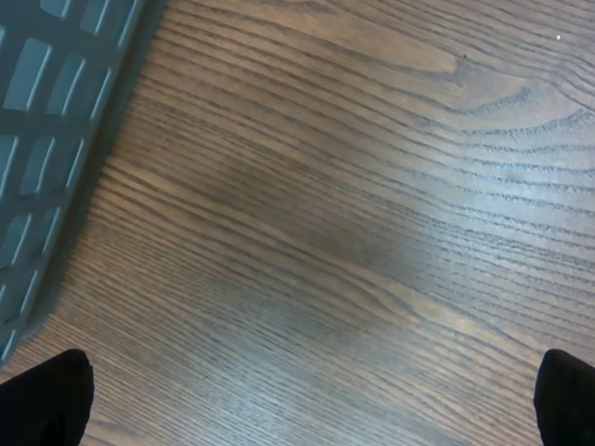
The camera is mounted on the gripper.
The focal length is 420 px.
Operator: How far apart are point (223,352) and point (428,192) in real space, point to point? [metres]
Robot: About 0.155 metres apart.
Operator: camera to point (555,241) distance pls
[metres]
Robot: I'd estimate 0.223 metres.
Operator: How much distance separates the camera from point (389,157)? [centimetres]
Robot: Maybe 23.2 centimetres.
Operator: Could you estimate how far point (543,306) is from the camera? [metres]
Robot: 0.228 metres from the camera.
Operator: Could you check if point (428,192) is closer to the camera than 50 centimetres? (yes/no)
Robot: Yes.
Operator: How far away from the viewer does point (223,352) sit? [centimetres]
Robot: It's 26.0 centimetres away.
